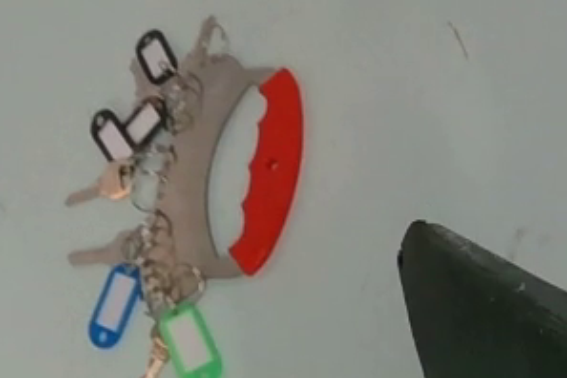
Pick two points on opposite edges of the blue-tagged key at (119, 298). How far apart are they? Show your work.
Actual size ≈ 4.6 cm
Endpoints: (99, 345), (133, 266)
Apparent size = √((133 − 99)² + (345 − 266)²) = 86 px
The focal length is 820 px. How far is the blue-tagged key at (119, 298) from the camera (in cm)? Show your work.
Depth = focal length × actual size ÷ apparent size = 820 × 4.6 ÷ 86 = 43.9 cm
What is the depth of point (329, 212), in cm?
40.0
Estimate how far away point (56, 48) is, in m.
0.59
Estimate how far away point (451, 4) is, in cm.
41.1
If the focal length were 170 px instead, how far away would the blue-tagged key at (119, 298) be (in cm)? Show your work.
Depth = focal length × actual size ÷ apparent size = 170 × 4.6 ÷ 86 = 9.1 cm
